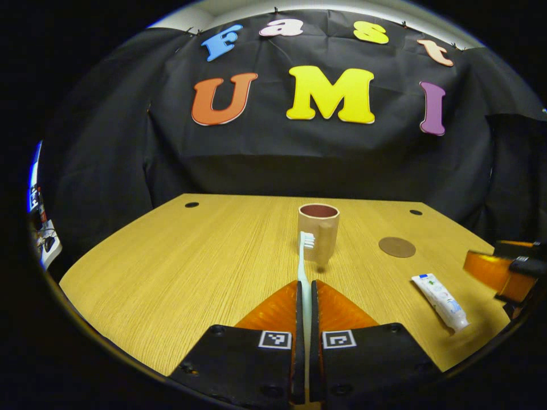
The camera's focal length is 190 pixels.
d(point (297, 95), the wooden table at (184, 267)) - 69.4 cm
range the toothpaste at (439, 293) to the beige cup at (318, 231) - 23.0 cm
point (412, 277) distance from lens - 21.1 cm
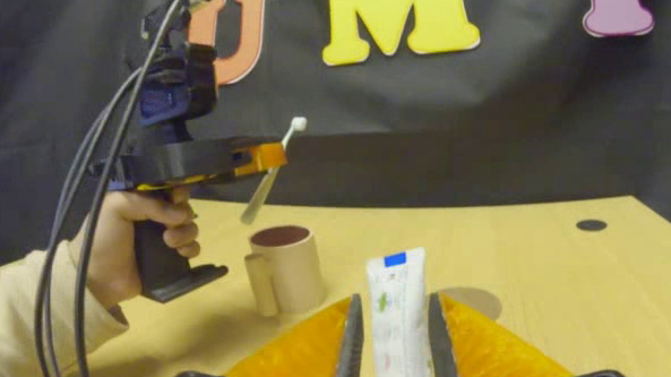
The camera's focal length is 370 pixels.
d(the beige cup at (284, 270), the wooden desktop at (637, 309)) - 38.0 cm
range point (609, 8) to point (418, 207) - 62.1 cm
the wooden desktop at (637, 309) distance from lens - 25.8 cm
